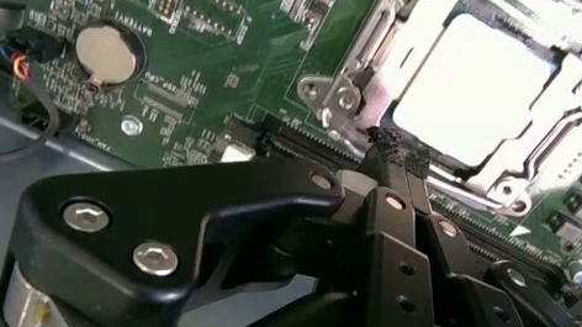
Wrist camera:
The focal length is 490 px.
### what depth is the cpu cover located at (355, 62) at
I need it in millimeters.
The camera is 163mm from the cpu cover located at (355, 62).

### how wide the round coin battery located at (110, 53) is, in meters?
The round coin battery located at (110, 53): about 0.02m.

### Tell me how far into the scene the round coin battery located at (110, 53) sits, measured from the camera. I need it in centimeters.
16cm.

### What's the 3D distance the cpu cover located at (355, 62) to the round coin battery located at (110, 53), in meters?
Somewhere around 0.08m.

